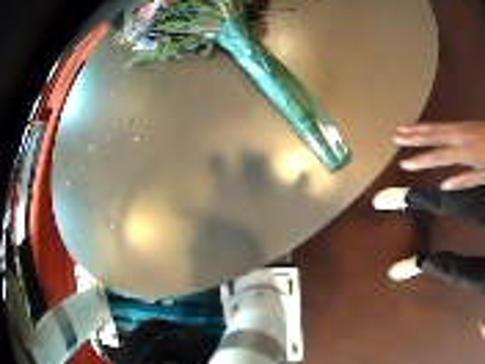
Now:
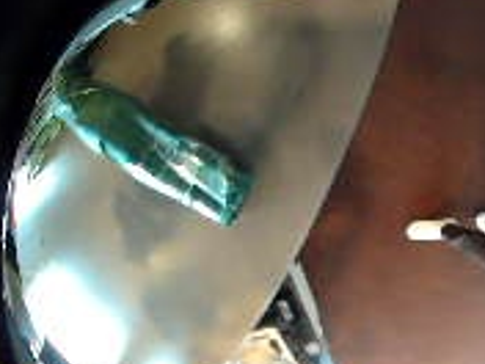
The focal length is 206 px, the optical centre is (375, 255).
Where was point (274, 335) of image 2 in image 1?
[293, 275]
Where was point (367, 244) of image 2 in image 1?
[354, 273]
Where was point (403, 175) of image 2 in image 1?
[397, 222]
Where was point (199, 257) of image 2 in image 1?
[302, 183]
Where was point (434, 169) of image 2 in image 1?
[422, 223]
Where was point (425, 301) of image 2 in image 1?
[395, 342]
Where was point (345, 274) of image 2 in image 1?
[328, 296]
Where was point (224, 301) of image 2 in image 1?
[301, 213]
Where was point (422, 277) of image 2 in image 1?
[396, 316]
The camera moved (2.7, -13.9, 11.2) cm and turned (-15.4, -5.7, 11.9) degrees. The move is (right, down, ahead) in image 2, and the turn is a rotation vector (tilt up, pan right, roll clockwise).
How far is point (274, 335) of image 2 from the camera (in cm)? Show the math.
In image 1: (293, 275)
Lens distortion: too large to triangulate
Depth by eye ~ 24.6 cm
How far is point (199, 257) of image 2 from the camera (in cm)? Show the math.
In image 1: (302, 183)
Lens distortion: too large to triangulate
Depth by eye ~ 11.6 cm
